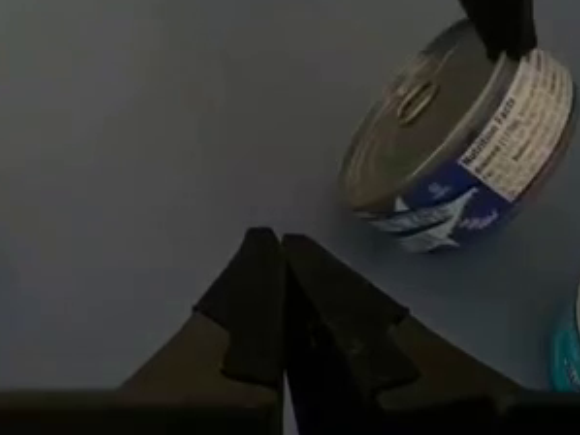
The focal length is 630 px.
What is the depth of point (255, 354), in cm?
6.5
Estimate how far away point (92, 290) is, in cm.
24.6
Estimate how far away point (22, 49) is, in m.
0.357
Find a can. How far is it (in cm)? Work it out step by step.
Location: (462, 138)
Opposite edges: (389, 234), (525, 55)
Size in the image = √((525 − 389)² + (234 − 55)²) = 225 px
Real size ≈ 7.1 cm
Depth = focal length × real size / size in the image = 630 × 7.1 / 225 = 19.9 cm
